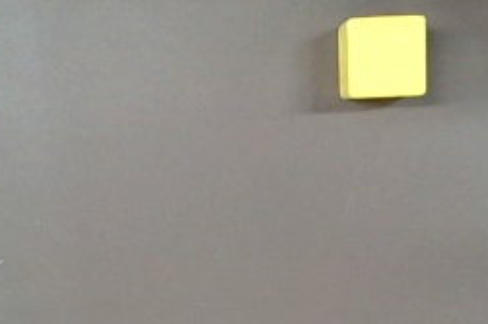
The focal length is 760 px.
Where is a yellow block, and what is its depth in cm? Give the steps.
Location: (383, 49)
Edge pixels: (339, 57), (426, 57)
Apparent span = 426 − 339 = 87 px
Physical span ≈ 5.4 cm
Distance = focal length × physical span / apparent span = 760 × 5.4 / 87 = 47.2 cm
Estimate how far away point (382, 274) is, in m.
0.551
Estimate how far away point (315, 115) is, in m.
0.530
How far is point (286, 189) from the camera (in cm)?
54.1
